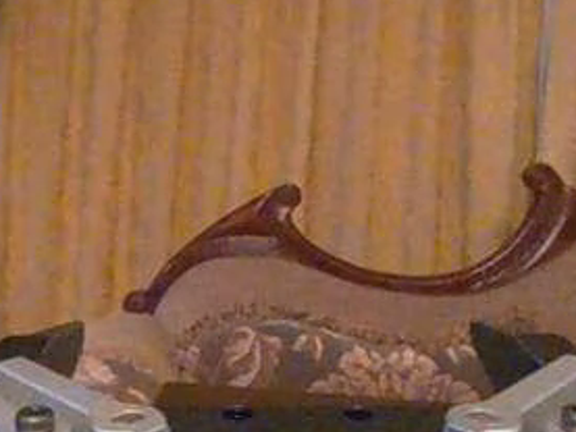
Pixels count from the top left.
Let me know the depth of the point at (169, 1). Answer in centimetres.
Looks like 227.1 cm.
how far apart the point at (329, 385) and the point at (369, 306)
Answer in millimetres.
I get 281 mm.
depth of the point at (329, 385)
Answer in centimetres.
Roughly 153.7 cm from the viewpoint.
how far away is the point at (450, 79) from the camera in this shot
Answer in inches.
It's 90.7 in away.
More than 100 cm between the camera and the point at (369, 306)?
Yes
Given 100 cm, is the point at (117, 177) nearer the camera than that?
No
